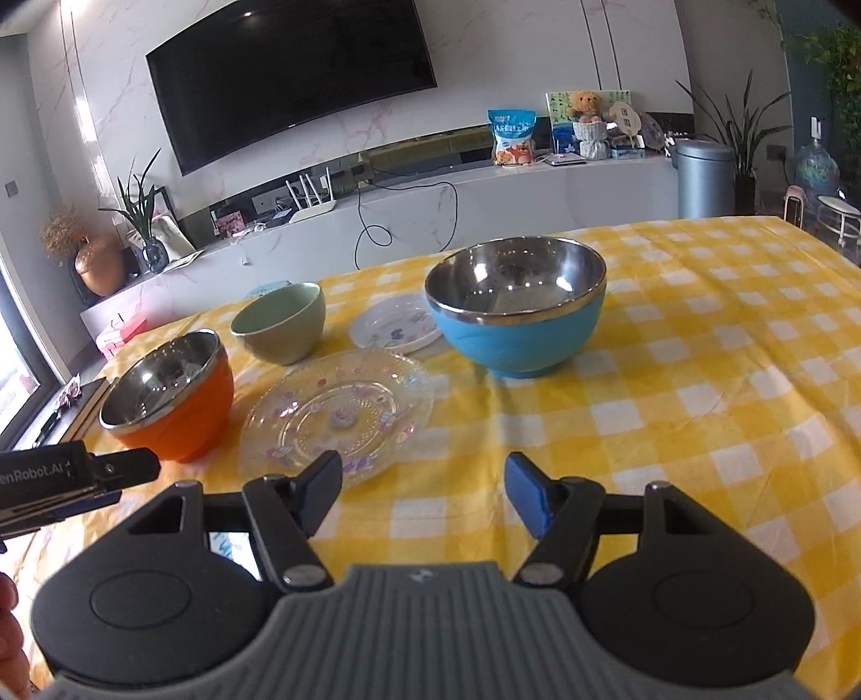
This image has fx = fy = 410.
> To put the green bowl at (282,324) at the image centre by turning the camera, should the camera turn left or right?
Left
> To spot the green bowl at (282,324) near the end of an edge-to-edge sweep of the photo, should the sweep begin at the left or right edge?
Right
